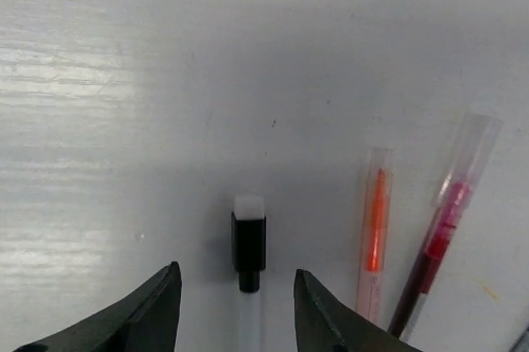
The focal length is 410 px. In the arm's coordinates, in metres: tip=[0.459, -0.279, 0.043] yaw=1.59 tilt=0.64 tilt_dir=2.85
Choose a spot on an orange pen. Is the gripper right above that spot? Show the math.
Orange pen: pixel (377, 200)
Going straight down, the gripper lands at: (232, 264)
Offset right in the image ≈ 0.063 m
Offset up in the image ≈ 0.022 m
Image right, in the arm's axes = (cos(yaw), sin(yaw)) = (cos(1.59), sin(1.59)) = (-0.019, 1.000)
Image up, in the arm's axes = (-sin(yaw), cos(yaw)) = (-1.000, -0.019)
Move = offset right * image right + offset up * image up = 0.063 * (-0.019, 1.000) + 0.022 * (-1.000, -0.019) = (-0.023, 0.063) m
Target = tip + move = (0.459, -0.279) + (-0.023, 0.063) = (0.436, -0.216) m
Length of the move = sqrt((-0.023)^2 + 0.063^2) = 0.067 m
Lined up (within 0.02 m)? 0.067 >= 0.02, so no
